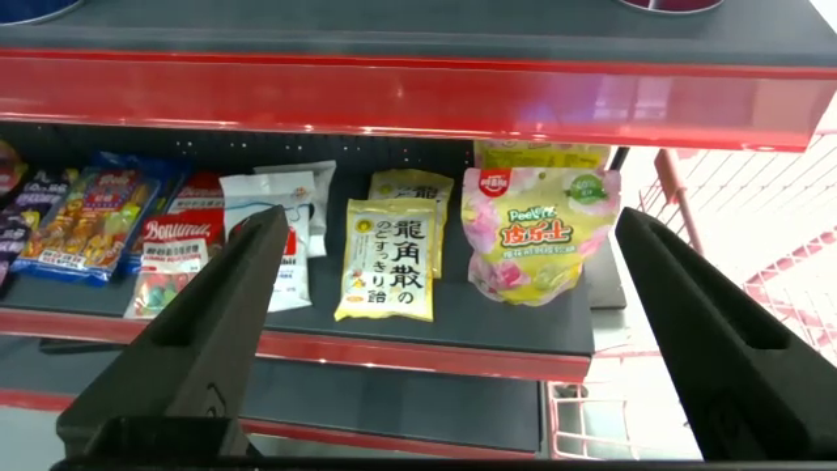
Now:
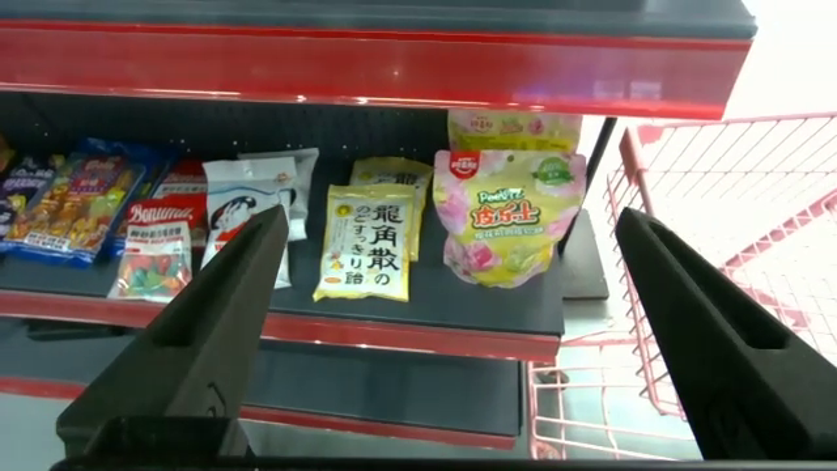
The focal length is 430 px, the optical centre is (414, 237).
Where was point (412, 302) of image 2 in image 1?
[437, 322]
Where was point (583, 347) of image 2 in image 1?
[603, 359]
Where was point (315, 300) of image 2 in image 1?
[337, 319]
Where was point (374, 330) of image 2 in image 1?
[399, 350]
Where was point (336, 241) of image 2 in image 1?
[357, 258]
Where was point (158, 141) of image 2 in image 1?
[173, 155]
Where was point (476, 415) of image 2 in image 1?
[495, 431]
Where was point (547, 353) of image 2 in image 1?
[577, 374]
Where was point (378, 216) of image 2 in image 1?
[400, 232]
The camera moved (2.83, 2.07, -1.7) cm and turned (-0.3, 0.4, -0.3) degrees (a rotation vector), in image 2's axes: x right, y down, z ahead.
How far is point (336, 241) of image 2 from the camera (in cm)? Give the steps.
Match in image 1: (357, 258)
Lens distortion: small
Without the rotation = (357, 258) rotated by (0.3, -0.4, 0.3) degrees = (354, 255)
Parallax in x = 354 - 336 = 18 px
Pixels from centre = 354 - 414 = -60 px
Depth = (focal length * move right - pixels from centre * move ahead) / parallax = (430 * 2.83 - (-60) * (-1.7)) / 18 = (1216.9 - 102) / 18 = 1114.9 / 18 = 61.9 cm
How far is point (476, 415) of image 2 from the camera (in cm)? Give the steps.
Match in image 1: (495, 431)
Lens distortion: small
Without the rotation = (495, 431) rotated by (0.3, -0.4, 0.3) degrees = (491, 428)
Parallax in x = 491 - 476 = 15 px
Pixels from centre = 491 - 414 = 77 px
Depth = (focal length * move right - pixels from centre * move ahead) / parallax = (430 * 2.83 - 77 * (-1.7)) / 15 = (1216.9 - (-130.9)) / 15 = 1347.8 / 15 = 89.9 cm
